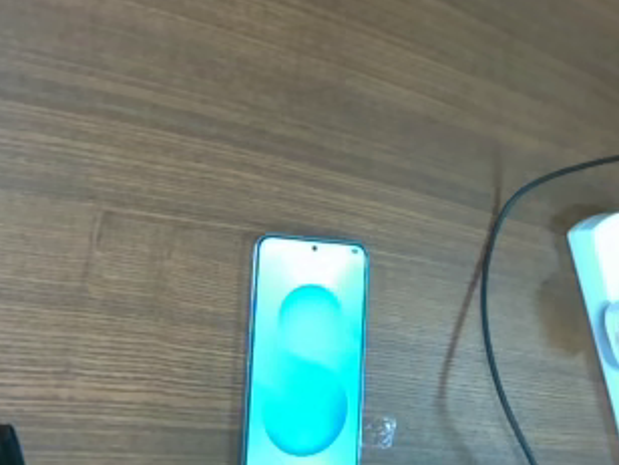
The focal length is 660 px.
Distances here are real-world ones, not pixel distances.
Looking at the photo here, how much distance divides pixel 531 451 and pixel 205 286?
0.26 m

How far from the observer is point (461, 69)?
44.4cm

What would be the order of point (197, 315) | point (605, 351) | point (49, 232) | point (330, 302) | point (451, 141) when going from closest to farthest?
point (49, 232)
point (197, 315)
point (330, 302)
point (451, 141)
point (605, 351)

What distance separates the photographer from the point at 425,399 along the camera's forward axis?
40.8cm

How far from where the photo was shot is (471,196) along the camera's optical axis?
1.440ft

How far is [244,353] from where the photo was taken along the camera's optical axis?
1.185 ft

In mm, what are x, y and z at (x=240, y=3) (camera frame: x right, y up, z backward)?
(-40, 133, -380)

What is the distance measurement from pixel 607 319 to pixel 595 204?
9.6 centimetres

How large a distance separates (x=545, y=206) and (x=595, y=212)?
5.3 cm

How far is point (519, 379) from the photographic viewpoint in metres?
0.44

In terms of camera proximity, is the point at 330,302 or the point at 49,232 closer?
the point at 49,232

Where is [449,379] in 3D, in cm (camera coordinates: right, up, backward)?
(9.1, -9.5, -41.7)

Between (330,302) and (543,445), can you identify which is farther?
(543,445)

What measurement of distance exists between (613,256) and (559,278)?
0.04 m

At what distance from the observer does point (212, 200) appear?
0.36 m

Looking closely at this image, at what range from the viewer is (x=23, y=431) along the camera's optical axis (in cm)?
31.3

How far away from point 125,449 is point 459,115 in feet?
0.96

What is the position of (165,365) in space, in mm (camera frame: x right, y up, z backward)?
(-74, -69, -343)

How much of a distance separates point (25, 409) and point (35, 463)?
2.6cm

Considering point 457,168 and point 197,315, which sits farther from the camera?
point 457,168

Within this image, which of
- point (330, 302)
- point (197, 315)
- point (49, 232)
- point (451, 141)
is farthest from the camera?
point (451, 141)

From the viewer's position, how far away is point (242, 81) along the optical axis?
376 mm

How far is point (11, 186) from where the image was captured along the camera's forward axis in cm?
32.0
